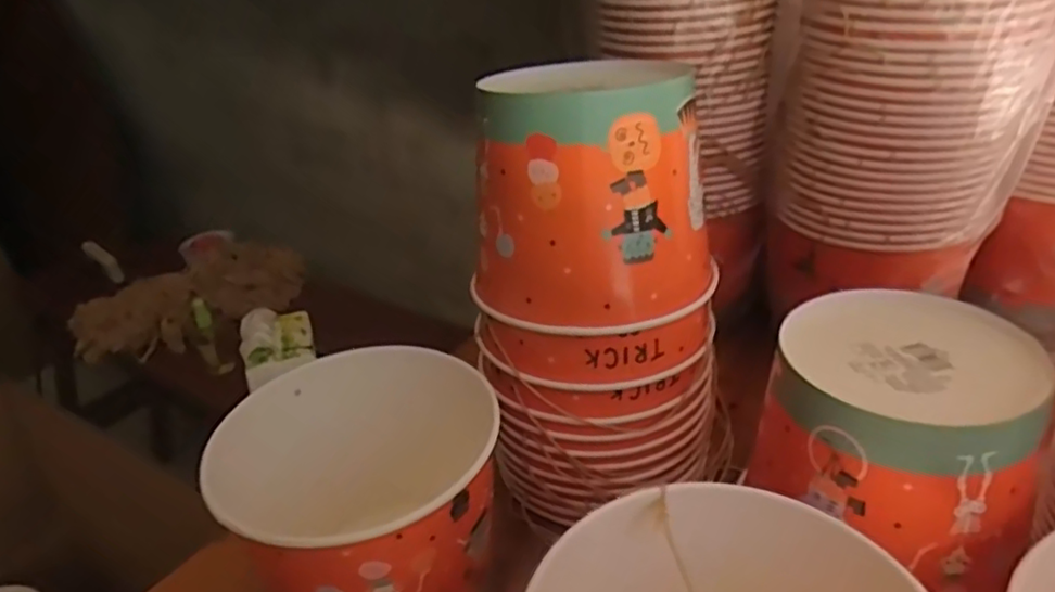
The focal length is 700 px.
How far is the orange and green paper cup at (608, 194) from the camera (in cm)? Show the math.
Opposite edges: (592, 60), (592, 328)
Actual size: about 16.6 cm
Size in pixels = 328 - 60 = 268 px
Depth = focal length * actual size / size in pixels = 700 * 16.6 / 268 = 43.4 cm
